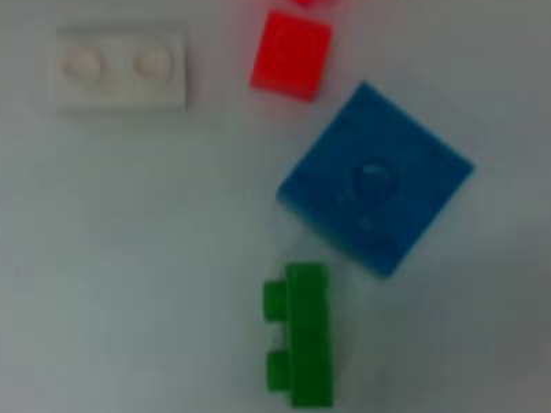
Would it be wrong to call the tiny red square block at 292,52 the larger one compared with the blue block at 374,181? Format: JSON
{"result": "yes"}

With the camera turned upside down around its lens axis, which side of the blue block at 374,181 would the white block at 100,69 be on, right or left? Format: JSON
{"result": "right"}

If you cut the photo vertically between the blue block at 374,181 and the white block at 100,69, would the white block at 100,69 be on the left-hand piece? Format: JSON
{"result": "yes"}

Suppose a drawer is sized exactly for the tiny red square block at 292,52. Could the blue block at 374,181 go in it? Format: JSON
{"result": "no"}

